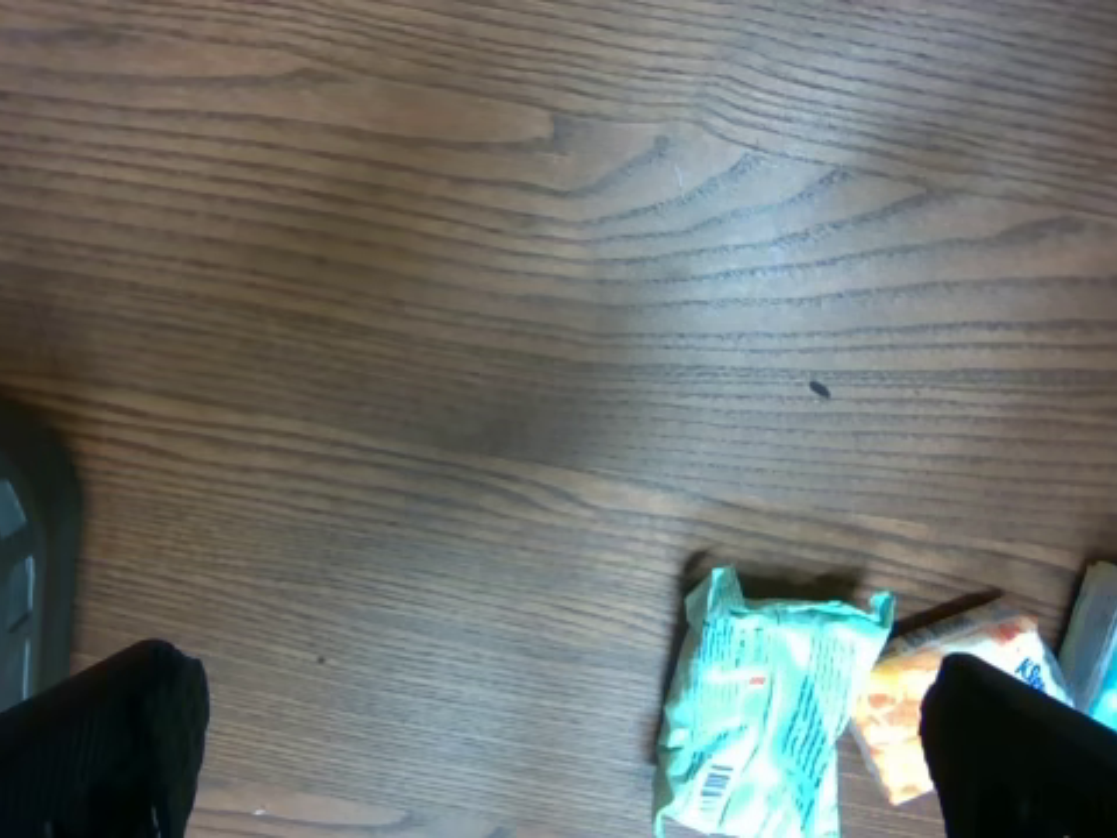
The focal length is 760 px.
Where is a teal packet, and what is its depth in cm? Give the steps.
Pixel: (778, 655)
Edges: (668, 698), (842, 727)
Span in the image = sqrt((842 - 668)^2 + (727 - 698)^2) = 176 px
Real span ≈ 6.4 cm
Distance from the camera = focal length * real span / span in the image = 760 * 6.4 / 176 = 27.6 cm
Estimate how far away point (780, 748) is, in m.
0.280
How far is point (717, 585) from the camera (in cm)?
27.6
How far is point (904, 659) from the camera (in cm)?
28.8
